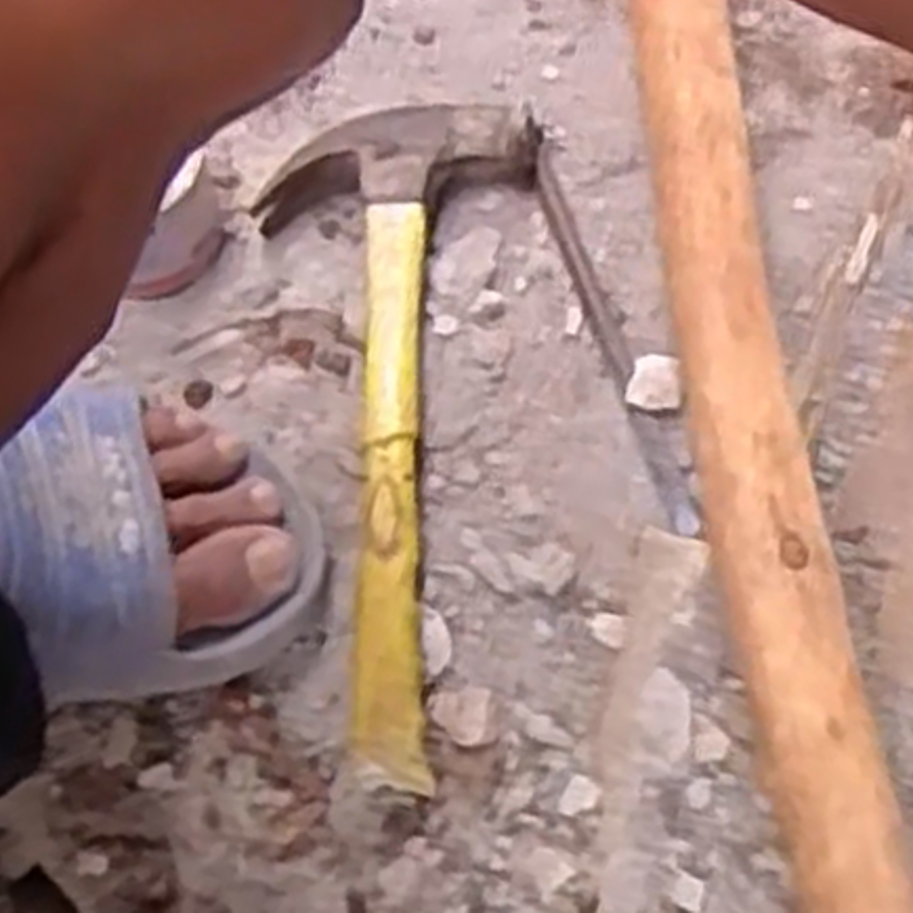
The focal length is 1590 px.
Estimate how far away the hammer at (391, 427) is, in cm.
60.9
